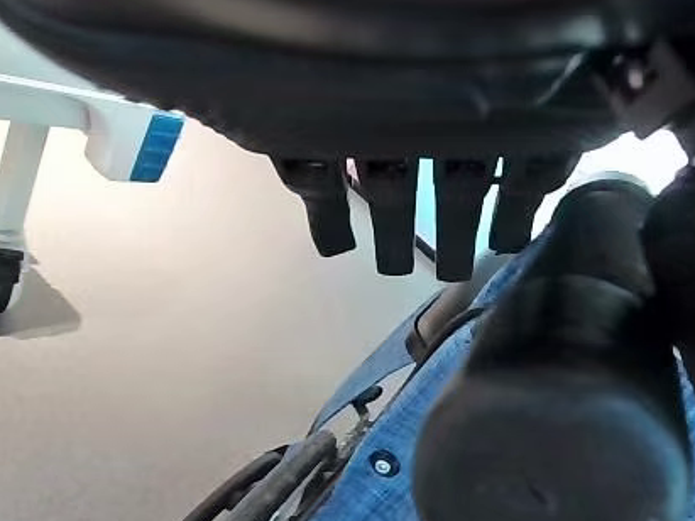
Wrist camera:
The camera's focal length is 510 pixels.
What depth would a depth sensor at the camera report for the surface at <426, 142>? Roughly is fine. Use a full sentence. -> The z-distance from the camera to the surface at <426, 142> is 72 mm.
Which is nearer to the camera, would you say: the surface at <631, 374> or the surface at <19, 438>? Use a full sentence. -> Comparing the surface at <631, 374> and the surface at <19, 438>, the smaller distance from the camera belongs to the surface at <631, 374>.
Can you tell me whether the surface at <381, 432> or the surface at <612, 410> is closer to the camera? Use a full sentence. -> In the comparison between the surface at <381, 432> and the surface at <612, 410>, the closer to the camera is the surface at <612, 410>.
How far away does the surface at <606, 318> sit from the point where this was shot? Roughly is fine. Use a full sentence. -> The distance between the lens and the surface at <606, 318> is 62 mm.
Looking at this photo, what's the depth of the surface at <291, 112>? Roughly is fine. Use a full sentence. -> From the viewpoint of this photo, the surface at <291, 112> is 68 mm away.
What is the distance between the surface at <606, 318> and the surface at <631, 374>, measured point to point? Roughly is fine. Use a full sentence. -> distance from the surface at <606, 318> to the surface at <631, 374> is roughly 8 mm
